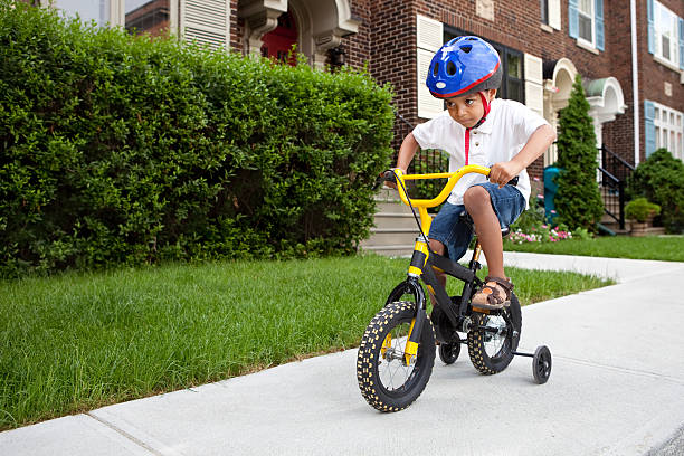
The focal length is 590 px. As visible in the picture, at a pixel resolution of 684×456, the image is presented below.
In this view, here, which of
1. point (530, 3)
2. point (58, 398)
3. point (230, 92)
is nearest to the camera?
point (58, 398)

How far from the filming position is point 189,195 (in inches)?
238

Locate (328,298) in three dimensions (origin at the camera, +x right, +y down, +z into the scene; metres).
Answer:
(-0.10, 0.50, 4.20)

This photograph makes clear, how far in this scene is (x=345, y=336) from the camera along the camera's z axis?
11.4 feet

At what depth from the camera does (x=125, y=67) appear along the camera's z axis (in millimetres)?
5406

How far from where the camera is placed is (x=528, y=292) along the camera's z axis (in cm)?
514

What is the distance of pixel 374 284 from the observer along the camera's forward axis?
15.9 feet

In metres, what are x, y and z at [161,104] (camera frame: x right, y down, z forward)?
(-1.70, -1.16, 5.60)

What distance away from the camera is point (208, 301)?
4035mm

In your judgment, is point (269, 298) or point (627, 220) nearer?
point (269, 298)

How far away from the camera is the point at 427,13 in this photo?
11.0 meters

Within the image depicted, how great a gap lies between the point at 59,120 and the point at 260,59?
7.82ft

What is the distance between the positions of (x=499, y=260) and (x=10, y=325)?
2662 millimetres

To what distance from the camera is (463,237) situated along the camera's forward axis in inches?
106

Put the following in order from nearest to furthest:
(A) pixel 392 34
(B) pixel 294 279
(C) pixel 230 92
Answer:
(B) pixel 294 279, (C) pixel 230 92, (A) pixel 392 34

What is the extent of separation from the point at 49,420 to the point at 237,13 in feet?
26.1

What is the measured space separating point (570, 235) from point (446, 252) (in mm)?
10011

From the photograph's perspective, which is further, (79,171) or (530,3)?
(530,3)

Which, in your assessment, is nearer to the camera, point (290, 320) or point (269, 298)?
point (290, 320)

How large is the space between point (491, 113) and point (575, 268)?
492 centimetres

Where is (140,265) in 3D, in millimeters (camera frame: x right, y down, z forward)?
(-1928, 358, 5676)

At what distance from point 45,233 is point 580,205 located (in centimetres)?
1026

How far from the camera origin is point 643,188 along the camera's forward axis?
15836mm
